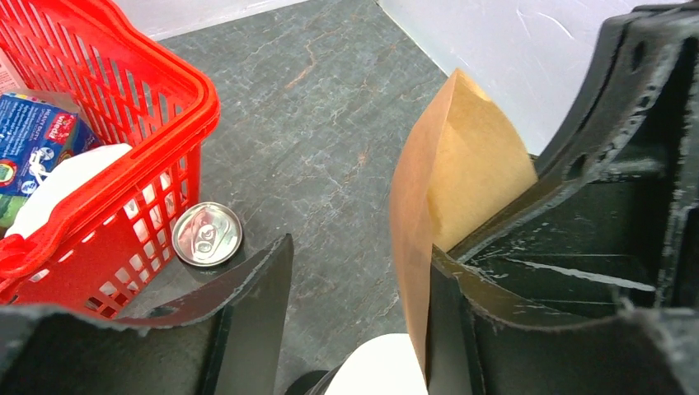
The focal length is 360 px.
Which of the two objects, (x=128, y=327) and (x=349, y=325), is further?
(x=349, y=325)

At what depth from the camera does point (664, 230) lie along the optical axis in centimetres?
9.9

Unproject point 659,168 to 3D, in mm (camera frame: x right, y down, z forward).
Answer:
(84, -8, 97)

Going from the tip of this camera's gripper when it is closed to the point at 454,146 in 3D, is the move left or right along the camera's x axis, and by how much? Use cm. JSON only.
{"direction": "right", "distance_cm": 3.4}

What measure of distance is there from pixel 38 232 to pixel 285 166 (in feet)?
1.10

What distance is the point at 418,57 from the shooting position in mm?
679

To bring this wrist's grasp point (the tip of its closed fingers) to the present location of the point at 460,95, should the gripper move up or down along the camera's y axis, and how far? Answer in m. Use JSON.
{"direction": "up", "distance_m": 0.053}

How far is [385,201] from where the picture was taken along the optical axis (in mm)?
516

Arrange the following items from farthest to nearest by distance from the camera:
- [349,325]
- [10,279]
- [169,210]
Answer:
[349,325] > [169,210] > [10,279]

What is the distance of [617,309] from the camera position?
4.92 inches

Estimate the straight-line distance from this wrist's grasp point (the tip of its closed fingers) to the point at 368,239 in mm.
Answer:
337

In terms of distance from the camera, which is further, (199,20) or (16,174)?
(199,20)

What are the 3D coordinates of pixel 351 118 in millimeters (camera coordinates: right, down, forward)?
(-6, -127, 570)

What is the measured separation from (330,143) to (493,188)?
0.43 meters

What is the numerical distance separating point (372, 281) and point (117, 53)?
35.1 centimetres

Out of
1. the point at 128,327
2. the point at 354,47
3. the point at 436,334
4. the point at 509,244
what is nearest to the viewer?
the point at 128,327

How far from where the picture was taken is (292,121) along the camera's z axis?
53.9 cm

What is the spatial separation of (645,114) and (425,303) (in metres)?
0.08

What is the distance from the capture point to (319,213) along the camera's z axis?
1.582ft

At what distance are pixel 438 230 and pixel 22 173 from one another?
365 mm

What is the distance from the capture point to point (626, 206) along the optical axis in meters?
0.11

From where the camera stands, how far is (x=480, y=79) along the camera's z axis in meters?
0.68

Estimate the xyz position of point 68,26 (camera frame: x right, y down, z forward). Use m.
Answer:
(-0.216, -0.129, 0.265)

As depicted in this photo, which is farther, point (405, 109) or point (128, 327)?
point (405, 109)

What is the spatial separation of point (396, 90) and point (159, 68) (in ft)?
1.46

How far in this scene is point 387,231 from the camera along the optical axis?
0.49 m

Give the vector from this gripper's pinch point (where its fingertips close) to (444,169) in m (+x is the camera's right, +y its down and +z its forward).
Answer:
(0.031, -0.028, -0.032)
